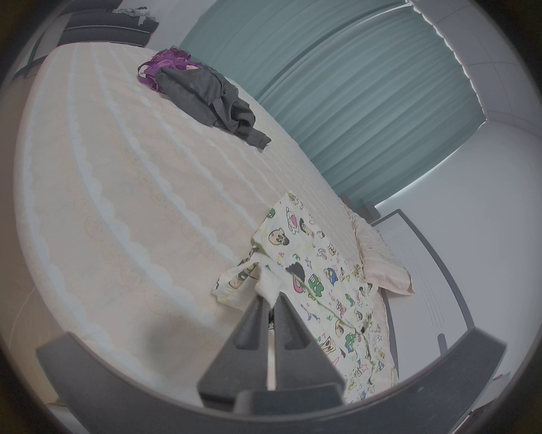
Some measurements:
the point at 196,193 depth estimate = 18.9 centimeters
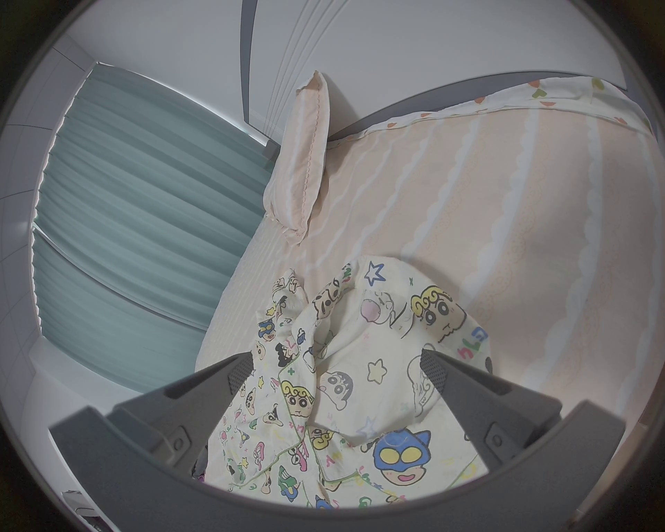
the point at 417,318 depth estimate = 13.6 centimeters
